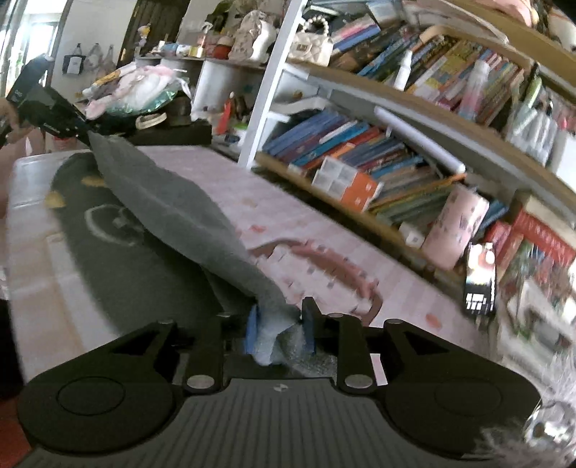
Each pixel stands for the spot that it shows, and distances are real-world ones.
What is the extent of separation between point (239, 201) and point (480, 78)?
578 mm

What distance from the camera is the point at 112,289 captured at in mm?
234

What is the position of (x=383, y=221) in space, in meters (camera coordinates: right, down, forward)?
(0.237, -0.041, 0.581)

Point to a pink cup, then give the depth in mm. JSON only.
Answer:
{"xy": [457, 230], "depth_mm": 434}

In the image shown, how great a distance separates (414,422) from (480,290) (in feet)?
1.744

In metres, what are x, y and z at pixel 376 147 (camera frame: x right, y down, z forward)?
(0.230, -0.217, 0.582)

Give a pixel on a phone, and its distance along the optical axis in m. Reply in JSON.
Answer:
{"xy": [481, 281], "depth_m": 0.422}

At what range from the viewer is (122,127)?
65.8cm

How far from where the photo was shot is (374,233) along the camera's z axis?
0.662m

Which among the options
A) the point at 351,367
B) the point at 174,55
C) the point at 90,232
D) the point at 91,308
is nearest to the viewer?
the point at 351,367

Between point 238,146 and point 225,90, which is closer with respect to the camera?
point 238,146

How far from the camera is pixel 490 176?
0.498 metres

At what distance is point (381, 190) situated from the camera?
0.597 m

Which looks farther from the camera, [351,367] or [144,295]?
[144,295]

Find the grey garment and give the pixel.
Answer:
(172, 212)

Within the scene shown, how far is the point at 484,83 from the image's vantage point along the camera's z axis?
0.358m

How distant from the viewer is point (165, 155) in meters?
0.635

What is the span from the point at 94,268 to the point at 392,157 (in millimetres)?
601

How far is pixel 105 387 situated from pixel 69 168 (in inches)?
20.91

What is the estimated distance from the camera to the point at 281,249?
16.42 inches
